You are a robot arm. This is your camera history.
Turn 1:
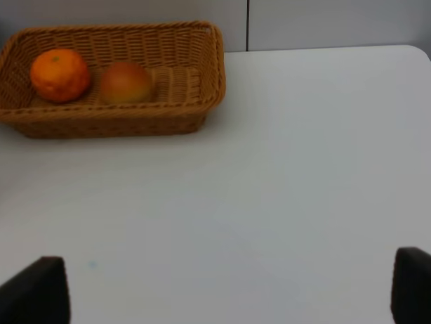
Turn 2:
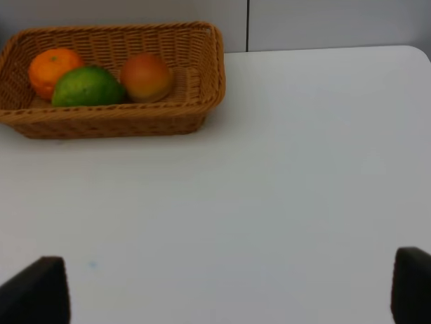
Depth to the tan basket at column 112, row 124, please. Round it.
0.49 meters
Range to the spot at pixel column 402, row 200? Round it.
0.45 meters
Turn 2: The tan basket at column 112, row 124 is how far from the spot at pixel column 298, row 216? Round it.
0.24 meters
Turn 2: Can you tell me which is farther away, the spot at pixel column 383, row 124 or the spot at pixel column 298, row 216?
The spot at pixel column 383, row 124
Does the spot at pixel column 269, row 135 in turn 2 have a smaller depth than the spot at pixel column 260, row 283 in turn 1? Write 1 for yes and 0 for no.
0
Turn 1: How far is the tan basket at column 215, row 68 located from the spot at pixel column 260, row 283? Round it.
0.27 meters
